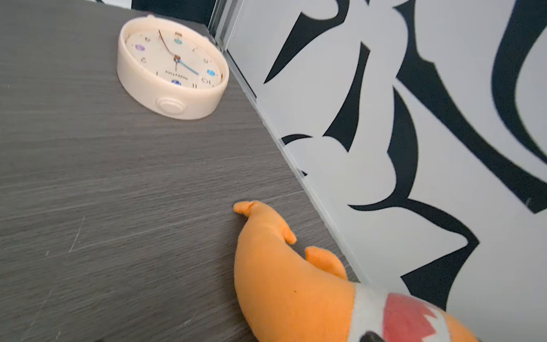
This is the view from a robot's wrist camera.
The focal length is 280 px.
The camera sees the point at column 433, row 72 at a depth of 0.279 m.
Of the point at column 13, row 29 and the point at column 351, row 294, the one farther from the camera is the point at column 13, row 29.
The point at column 342, row 3 lies at roughly 0.340 m from the camera.
The distance between the lens and the point at column 404, row 149 is 0.305 m.
Along the camera's viewing axis, the point at column 298, row 216 is 0.295 m out.
The camera sees the point at column 20, row 2 at a depth of 0.294 m.
